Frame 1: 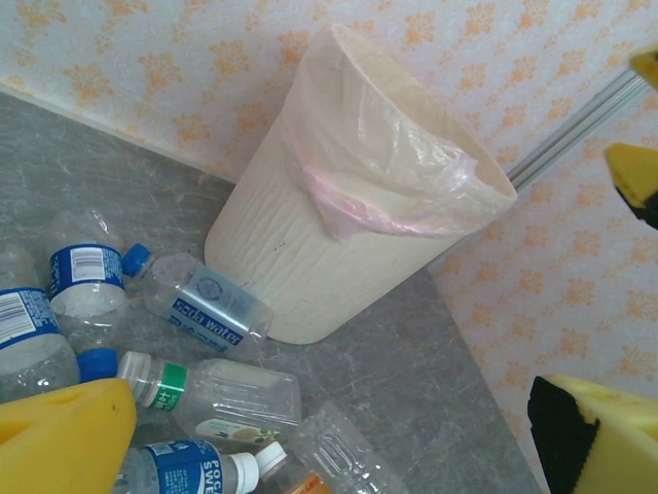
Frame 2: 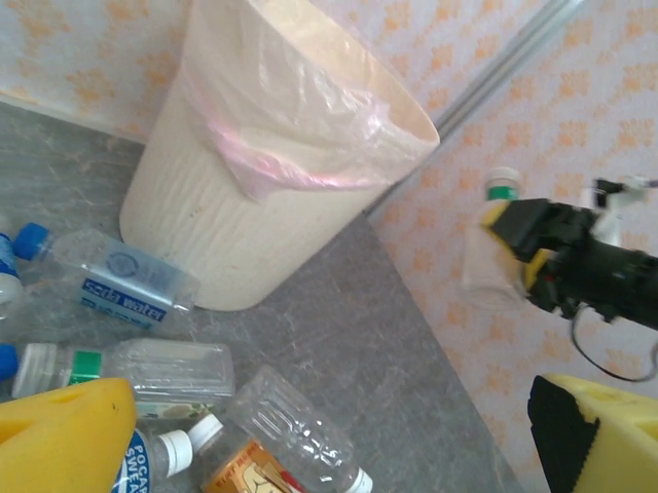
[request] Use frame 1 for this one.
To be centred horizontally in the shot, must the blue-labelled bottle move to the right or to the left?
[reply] right
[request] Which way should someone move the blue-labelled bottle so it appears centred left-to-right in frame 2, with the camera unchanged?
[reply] right
